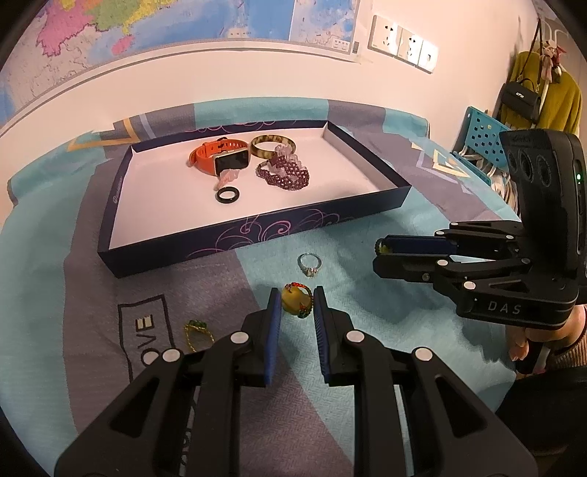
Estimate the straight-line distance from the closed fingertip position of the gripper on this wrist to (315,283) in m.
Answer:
0.04

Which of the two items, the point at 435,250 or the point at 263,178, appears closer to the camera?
the point at 435,250

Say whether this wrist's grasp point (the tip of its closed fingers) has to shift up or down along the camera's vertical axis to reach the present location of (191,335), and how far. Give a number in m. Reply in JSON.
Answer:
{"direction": "down", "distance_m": 0.028}

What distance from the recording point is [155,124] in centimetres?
27.6

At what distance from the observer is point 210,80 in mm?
285

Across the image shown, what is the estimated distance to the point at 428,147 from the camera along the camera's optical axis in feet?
1.42

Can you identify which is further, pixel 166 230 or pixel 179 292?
pixel 166 230

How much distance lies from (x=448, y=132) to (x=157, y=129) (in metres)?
0.90

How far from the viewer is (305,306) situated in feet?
0.39

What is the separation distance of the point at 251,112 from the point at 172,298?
32.6 centimetres

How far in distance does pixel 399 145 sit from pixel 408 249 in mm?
329

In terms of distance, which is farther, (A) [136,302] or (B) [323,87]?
(B) [323,87]

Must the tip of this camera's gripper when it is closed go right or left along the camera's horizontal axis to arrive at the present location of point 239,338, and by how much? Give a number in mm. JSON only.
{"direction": "left", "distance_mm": 21}

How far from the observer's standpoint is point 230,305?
0.14m

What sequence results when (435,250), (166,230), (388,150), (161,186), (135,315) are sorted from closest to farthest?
(135,315) < (435,250) < (166,230) < (161,186) < (388,150)

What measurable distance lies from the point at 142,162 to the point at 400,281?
1.066ft

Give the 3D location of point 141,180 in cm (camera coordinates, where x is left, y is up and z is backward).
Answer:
(18.1, 6.6, -21.4)

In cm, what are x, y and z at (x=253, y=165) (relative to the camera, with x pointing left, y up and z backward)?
(5.0, 8.5, -25.6)

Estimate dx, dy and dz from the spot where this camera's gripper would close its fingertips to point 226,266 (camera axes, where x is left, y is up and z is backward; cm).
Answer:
(5.1, 1.3, -3.2)

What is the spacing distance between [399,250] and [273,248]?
0.10 m

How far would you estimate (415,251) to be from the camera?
6.08 inches

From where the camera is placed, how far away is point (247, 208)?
0.671 ft

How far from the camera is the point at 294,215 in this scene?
0.17m

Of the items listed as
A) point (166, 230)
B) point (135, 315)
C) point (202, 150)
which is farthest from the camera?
point (202, 150)

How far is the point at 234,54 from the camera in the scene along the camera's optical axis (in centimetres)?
26.9

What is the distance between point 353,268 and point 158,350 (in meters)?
0.16

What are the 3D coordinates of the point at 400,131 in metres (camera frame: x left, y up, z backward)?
(-0.276, 0.278, -0.505)
